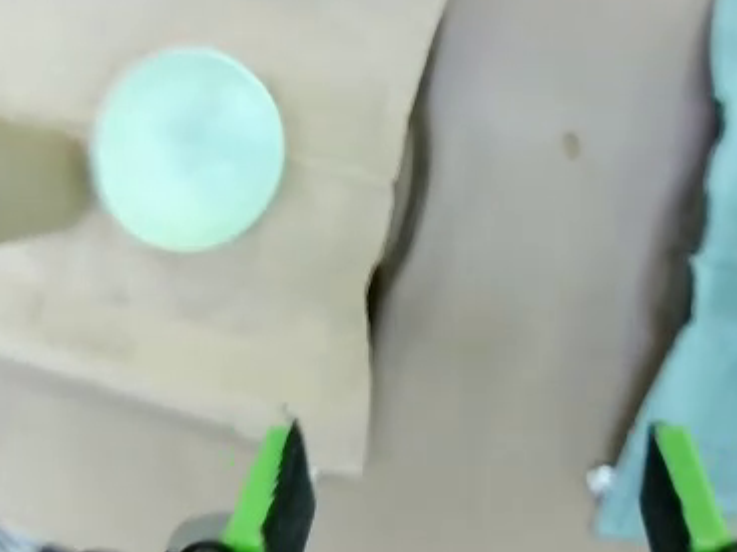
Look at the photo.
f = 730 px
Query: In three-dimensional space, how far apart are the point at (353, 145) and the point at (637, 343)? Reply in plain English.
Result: distance from the point at (353, 145) to the point at (637, 343) is roughly 8.5 inches
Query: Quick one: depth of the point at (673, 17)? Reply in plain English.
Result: The range from the camera to the point at (673, 17) is 16.1 inches.
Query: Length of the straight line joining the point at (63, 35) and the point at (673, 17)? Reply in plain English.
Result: A string stretched from the point at (63, 35) to the point at (673, 17) would measure 16.1 inches.
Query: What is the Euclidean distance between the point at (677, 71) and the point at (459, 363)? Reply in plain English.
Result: The segment joining the point at (677, 71) and the point at (459, 363) has a length of 9.1 inches.
